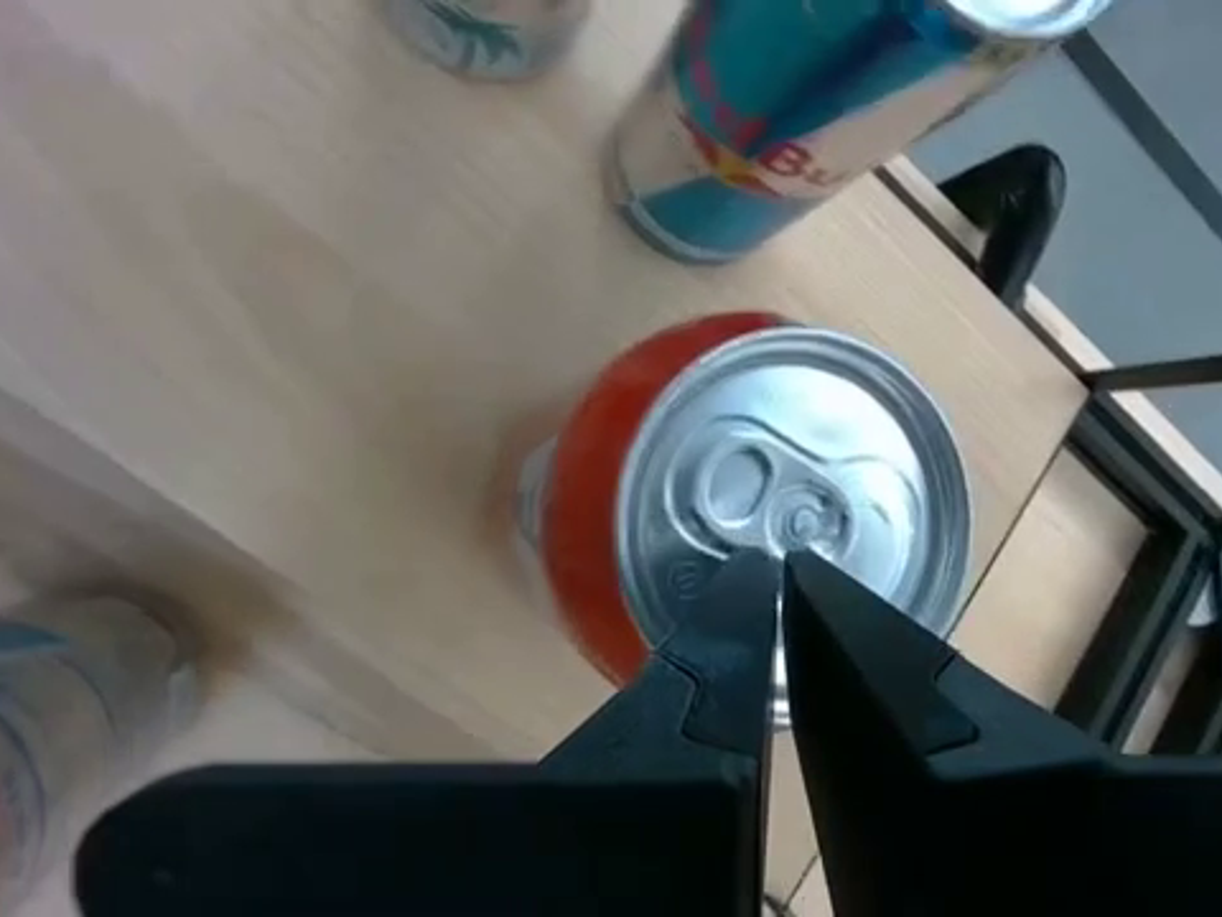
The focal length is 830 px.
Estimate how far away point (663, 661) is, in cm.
7.3
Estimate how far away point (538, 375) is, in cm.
22.2
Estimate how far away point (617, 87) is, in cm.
23.2
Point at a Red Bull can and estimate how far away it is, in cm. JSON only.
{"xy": [798, 85], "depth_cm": 14.0}
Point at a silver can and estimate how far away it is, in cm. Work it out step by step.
Position in the image: (492, 39)
Edge pixels: (408, 39), (574, 39)
Size in the image = 574 - 408 = 166 px
Real size ≈ 4.1 cm
Depth = focal length * real size / size in the image = 830 * 4.1 / 166 = 20.5 cm
